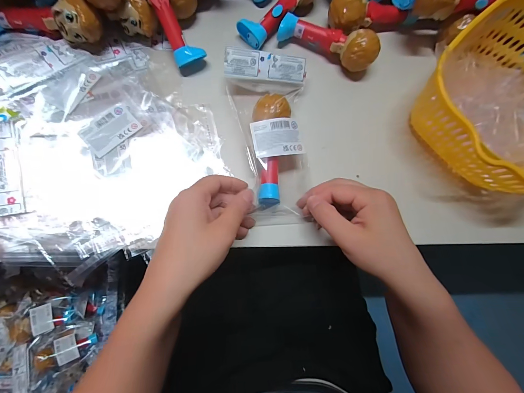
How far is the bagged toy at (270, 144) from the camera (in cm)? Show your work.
Opposite edges: (264, 51), (269, 225)
True size ≈ 20.0 cm
Size in the image = √((269 − 264)² + (225 − 51)²) = 174 px
Focal length ≈ 250 px
Distance = focal length × true size ÷ size in the image = 250 × 20.0 ÷ 174 = 28.7 cm
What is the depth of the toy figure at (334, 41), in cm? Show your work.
Opposite edges: (276, 33), (378, 54)
True size ≈ 13.1 cm
Size in the image = √((378 − 276)² + (54 − 33)²) = 104 px
Distance = focal length × true size ÷ size in the image = 250 × 13.1 ÷ 104 = 31.5 cm
